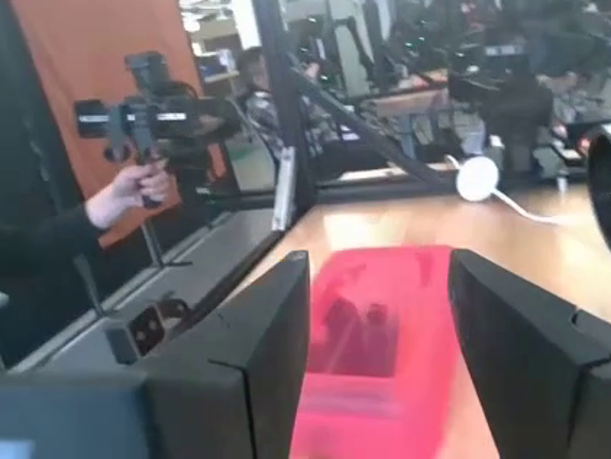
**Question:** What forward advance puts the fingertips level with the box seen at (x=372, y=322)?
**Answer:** About 266 millimetres.

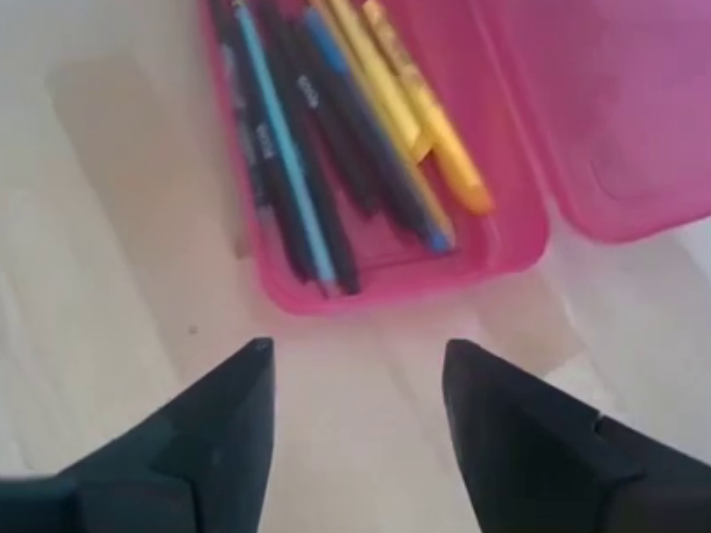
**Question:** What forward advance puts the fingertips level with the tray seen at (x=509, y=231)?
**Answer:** About 198 millimetres.

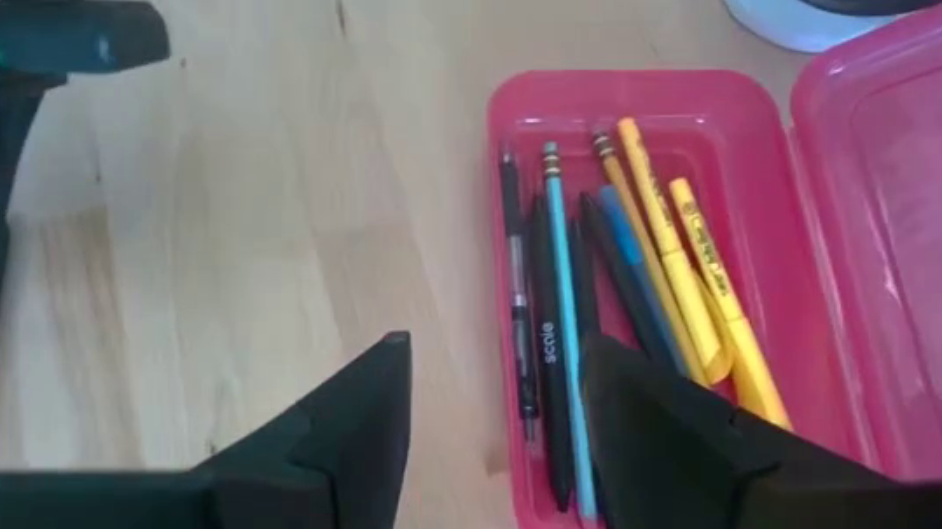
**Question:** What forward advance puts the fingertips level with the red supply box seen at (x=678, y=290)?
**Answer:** About 154 millimetres.

